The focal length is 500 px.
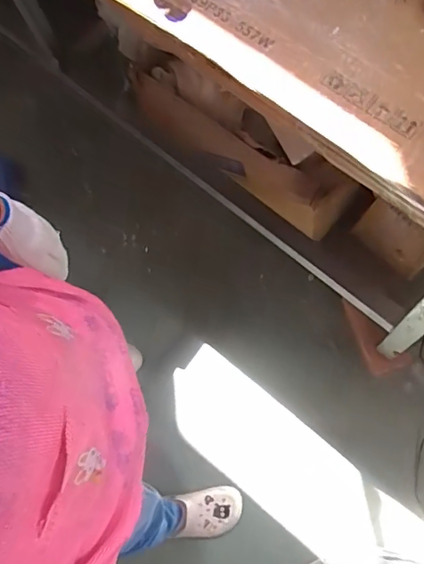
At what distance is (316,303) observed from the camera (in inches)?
51.59

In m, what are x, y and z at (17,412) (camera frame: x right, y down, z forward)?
(-0.158, 0.109, 0.425)

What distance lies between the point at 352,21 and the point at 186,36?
0.704 ft

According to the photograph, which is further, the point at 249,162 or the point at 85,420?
the point at 249,162

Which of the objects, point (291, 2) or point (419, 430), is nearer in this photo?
point (291, 2)

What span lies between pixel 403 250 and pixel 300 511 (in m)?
0.677

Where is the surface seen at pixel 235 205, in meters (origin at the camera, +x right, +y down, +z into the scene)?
(0.060, -0.175, 1.172)

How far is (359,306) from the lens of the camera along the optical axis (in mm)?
1069

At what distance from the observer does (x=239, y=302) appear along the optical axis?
1.338 metres

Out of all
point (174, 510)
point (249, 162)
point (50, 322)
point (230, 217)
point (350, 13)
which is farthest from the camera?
point (230, 217)

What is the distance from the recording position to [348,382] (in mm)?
1252

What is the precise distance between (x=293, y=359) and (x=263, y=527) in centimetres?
42.0

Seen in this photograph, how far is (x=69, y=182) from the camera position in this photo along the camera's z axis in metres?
1.515

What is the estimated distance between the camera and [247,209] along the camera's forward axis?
1.164m

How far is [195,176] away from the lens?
120.0cm

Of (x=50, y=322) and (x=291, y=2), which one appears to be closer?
(x=50, y=322)

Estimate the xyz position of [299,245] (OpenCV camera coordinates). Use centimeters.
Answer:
(20.2, -7.9, 112.1)

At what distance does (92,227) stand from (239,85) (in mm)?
880

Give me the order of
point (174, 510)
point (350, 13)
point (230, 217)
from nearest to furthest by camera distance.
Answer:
point (350, 13) < point (174, 510) < point (230, 217)

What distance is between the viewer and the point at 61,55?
49.12 inches

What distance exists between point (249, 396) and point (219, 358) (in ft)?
0.412

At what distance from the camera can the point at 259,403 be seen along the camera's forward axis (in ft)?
4.182

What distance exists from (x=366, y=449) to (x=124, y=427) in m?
0.768
